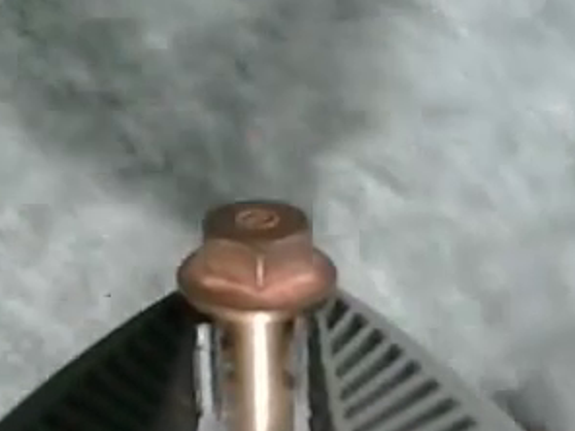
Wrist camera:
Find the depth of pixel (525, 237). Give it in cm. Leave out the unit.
14.4
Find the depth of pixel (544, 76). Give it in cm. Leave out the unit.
13.6
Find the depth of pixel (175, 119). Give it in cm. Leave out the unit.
12.8
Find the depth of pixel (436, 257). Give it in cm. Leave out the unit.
14.3
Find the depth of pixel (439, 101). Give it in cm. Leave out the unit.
13.4
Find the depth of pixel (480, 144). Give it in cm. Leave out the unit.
13.8
